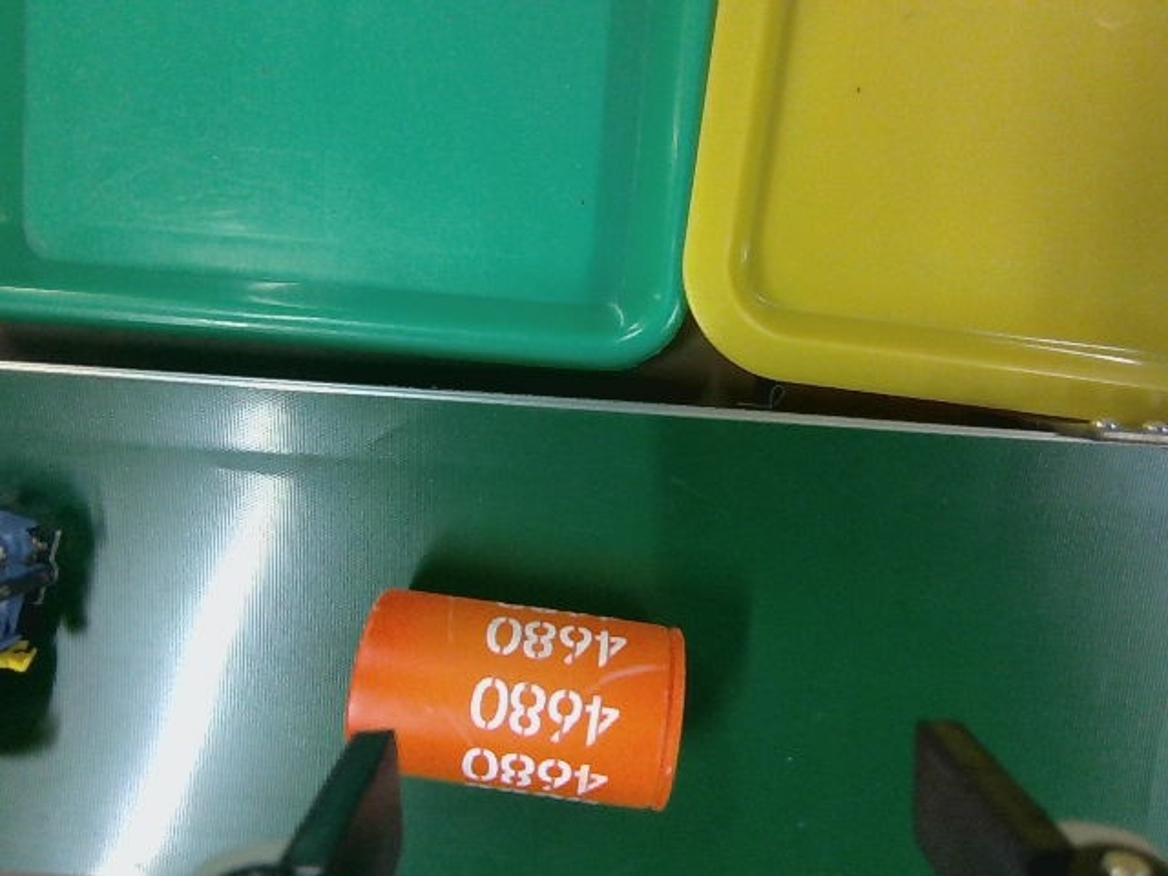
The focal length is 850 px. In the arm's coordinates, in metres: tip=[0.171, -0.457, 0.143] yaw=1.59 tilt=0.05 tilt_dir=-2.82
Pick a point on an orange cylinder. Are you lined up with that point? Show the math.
Orange cylinder: at (508, 698)
Going straight down, the gripper lands at: (639, 663)
Error right in the image: about -0.032 m
Error up in the image: about -0.006 m
Image right, in the arm's axes = (cos(yaw), sin(yaw)) = (cos(1.59), sin(1.59)) = (-0.019, 1.000)
Image up, in the arm's axes = (-sin(yaw), cos(yaw)) = (-1.000, -0.019)
Move = error right * image right + error up * image up = -0.032 * (-0.019, 1.000) + (-0.006) * (-1.000, -0.019) = (0.007, -0.032) m
Goal = tip + move = (0.171, -0.457) + (0.007, -0.032) = (0.178, -0.489) m
Length of the move = sqrt(0.007^2 + (-0.032)^2) = 0.033 m
Lined up (within 0.02 m)? 0.033 >= 0.02, so no
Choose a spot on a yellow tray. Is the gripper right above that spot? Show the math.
Yellow tray: at (931, 208)
Going straight down, the gripper lands at: (639, 663)
Error right in the image: about 0.104 m
Error up in the image: about 0.124 m
Image right, in the arm's axes = (cos(yaw), sin(yaw)) = (cos(1.59), sin(1.59)) = (-0.019, 1.000)
Image up, in the arm's axes = (-sin(yaw), cos(yaw)) = (-1.000, -0.019)
Move = error right * image right + error up * image up = 0.104 * (-0.019, 1.000) + 0.124 * (-1.000, -0.019) = (-0.126, 0.102) m
Goal = tip + move = (0.171, -0.457) + (-0.126, 0.102) = (0.045, -0.355) m
Length of the move = sqrt((-0.126)^2 + 0.102^2) = 0.162 m
Lined up (within 0.02 m)? 0.162 >= 0.02, so no
